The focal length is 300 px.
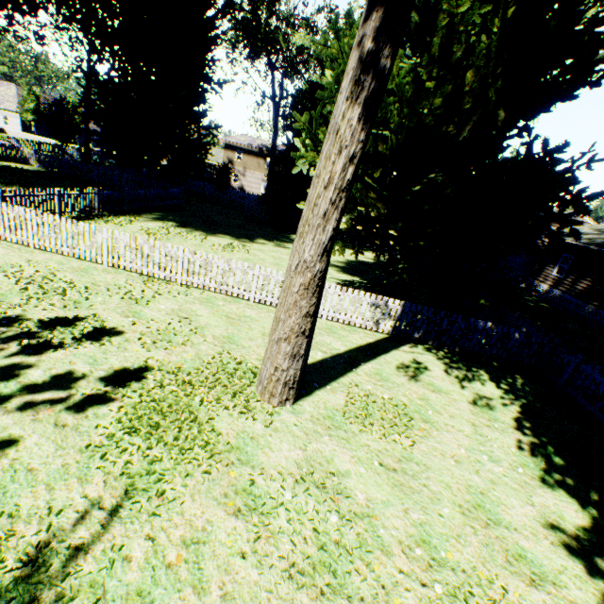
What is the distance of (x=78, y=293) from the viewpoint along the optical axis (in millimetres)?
8055

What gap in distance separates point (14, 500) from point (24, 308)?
16.8 ft

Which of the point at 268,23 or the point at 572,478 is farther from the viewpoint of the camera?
the point at 268,23

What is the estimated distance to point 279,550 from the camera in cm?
365

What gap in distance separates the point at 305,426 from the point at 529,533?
379 cm

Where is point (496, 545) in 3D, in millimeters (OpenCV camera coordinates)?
(2803, 3495, 4344)

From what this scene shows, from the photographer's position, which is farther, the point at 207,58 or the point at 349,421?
the point at 207,58

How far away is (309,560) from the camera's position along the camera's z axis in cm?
363

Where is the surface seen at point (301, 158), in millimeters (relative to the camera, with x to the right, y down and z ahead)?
(-18, -5369, 11266)

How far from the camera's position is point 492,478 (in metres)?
5.48

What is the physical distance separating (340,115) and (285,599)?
598 centimetres

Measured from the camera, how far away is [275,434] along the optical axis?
5.27 m

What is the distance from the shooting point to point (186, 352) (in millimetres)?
6844

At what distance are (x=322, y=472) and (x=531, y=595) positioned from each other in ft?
9.69

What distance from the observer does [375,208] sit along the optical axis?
10.3 metres

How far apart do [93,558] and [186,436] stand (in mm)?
1739

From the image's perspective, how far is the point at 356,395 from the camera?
6812 mm

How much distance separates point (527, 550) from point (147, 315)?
344 inches

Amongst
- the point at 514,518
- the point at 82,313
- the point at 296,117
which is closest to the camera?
the point at 514,518

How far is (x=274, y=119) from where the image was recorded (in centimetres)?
3800

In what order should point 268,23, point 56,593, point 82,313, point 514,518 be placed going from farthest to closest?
point 268,23 > point 82,313 > point 514,518 > point 56,593

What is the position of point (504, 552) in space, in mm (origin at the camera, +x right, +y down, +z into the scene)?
(2862, 3542, 4270)

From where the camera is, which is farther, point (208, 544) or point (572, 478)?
point (572, 478)
